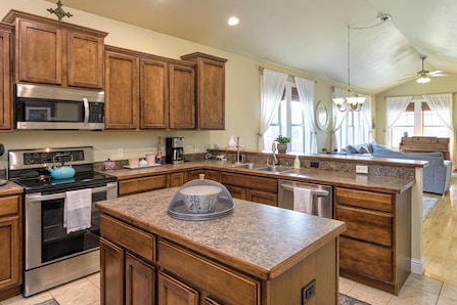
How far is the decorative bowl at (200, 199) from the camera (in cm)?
164.2
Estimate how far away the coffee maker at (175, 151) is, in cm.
424.6
